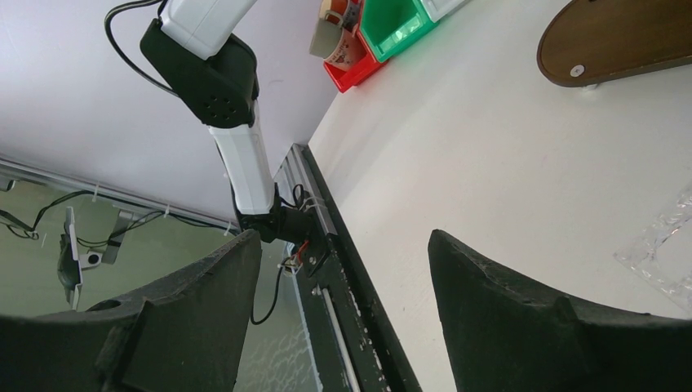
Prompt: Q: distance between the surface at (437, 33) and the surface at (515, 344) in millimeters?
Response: 570

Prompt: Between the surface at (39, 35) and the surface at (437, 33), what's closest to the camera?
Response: surface at (437, 33)

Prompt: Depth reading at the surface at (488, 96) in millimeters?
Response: 425

